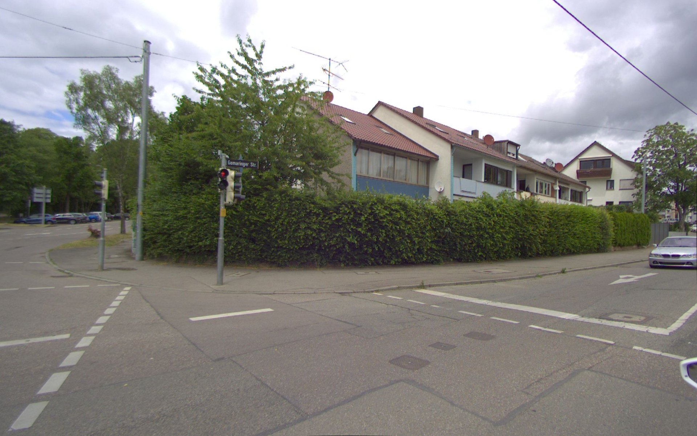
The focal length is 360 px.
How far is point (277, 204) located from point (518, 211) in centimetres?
1116

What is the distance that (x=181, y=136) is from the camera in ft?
46.1

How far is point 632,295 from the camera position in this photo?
833 cm

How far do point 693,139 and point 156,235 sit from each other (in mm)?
51121

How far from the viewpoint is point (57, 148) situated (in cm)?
5869

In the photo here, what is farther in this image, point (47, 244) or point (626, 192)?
point (626, 192)

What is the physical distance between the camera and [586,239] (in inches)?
826

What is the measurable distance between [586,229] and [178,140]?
21813mm

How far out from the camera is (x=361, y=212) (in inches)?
520

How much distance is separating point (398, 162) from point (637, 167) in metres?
37.9

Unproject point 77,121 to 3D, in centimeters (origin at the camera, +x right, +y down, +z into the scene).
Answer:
(-2155, -749, 2820)

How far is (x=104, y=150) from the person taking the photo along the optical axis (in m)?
28.7

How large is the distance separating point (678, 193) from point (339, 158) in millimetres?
44399

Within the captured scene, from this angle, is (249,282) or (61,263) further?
(61,263)

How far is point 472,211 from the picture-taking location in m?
15.3

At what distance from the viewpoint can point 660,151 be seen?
39979 mm

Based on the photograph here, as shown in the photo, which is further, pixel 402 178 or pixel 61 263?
pixel 402 178

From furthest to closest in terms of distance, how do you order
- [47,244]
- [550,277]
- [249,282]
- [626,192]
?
[626,192], [47,244], [550,277], [249,282]

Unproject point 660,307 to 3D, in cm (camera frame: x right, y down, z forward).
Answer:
(592, 160, 683)

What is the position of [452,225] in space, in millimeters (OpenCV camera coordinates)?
(4174, 207, 14732)

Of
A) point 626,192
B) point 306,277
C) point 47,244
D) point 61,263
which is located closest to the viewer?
point 306,277

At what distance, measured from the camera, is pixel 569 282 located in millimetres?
10414

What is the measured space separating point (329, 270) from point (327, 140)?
6.15 m
